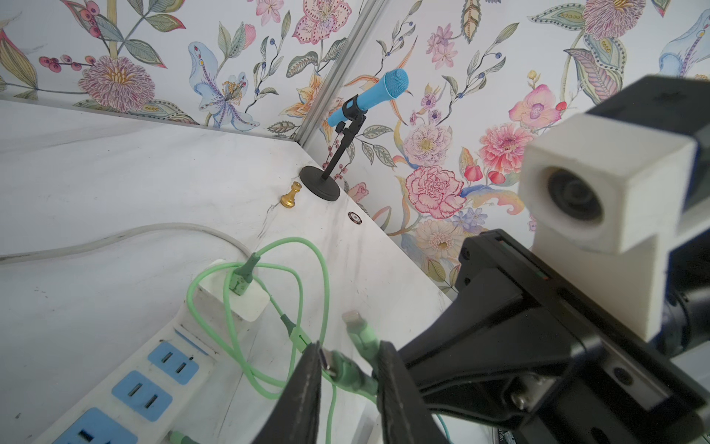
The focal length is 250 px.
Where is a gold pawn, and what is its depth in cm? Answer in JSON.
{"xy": [289, 198], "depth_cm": 47.1}
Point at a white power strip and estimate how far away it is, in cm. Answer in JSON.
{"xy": [129, 410], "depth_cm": 15.5}
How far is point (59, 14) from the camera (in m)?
0.29
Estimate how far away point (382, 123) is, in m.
0.71
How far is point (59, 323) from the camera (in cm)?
18.3
